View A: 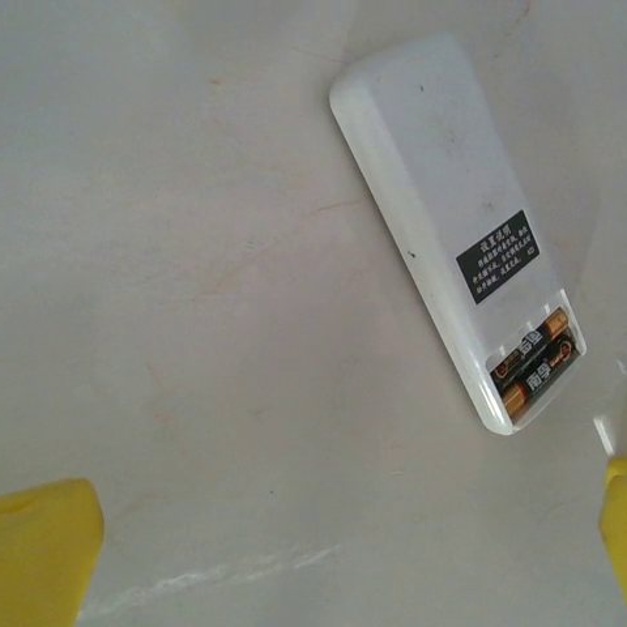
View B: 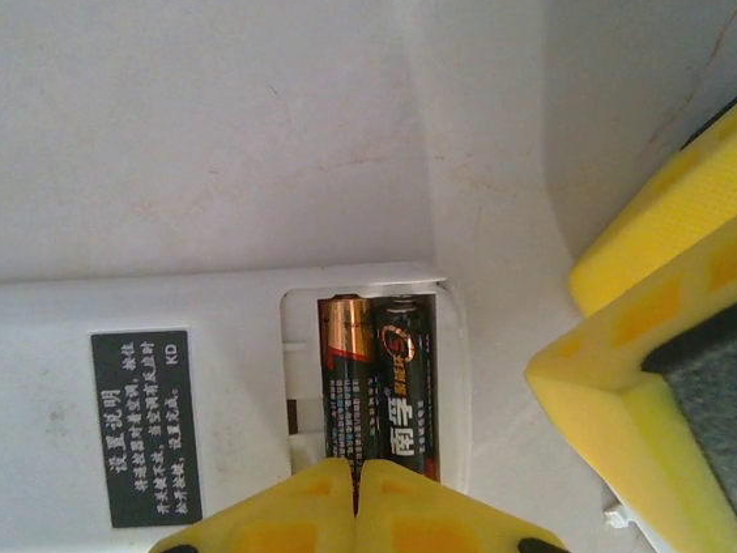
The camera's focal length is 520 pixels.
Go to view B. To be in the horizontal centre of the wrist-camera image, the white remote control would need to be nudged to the right.
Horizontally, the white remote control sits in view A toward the right.
